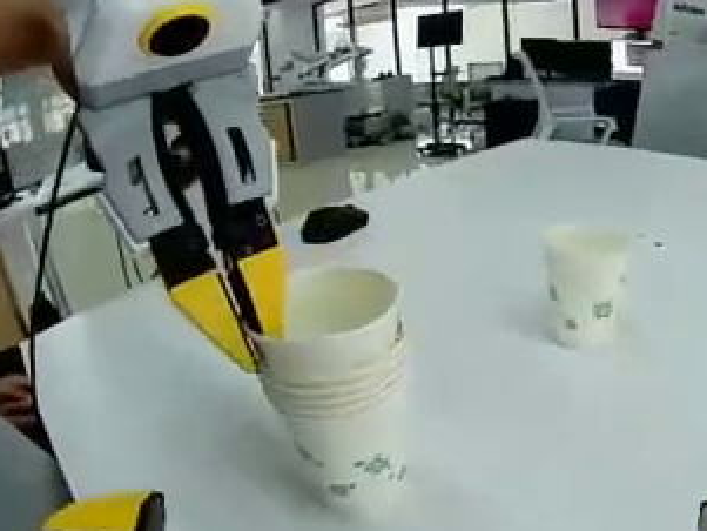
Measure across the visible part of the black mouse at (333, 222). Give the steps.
Real span: about 9.4 cm
Edges: (301, 233), (365, 212)
Apparent span = sqrt((365 - 301)^2 + (233 - 212)^2) = 67 px
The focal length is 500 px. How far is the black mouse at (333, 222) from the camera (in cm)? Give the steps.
Distance = focal length * real span / apparent span = 500 * 9.4 / 67 = 70.1 cm
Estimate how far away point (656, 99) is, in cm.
125.0
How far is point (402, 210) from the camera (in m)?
0.754
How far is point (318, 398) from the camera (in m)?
0.200
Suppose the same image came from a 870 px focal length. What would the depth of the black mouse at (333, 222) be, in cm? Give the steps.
Distance = focal length * real span / apparent span = 870 * 9.4 / 67 = 122.1 cm
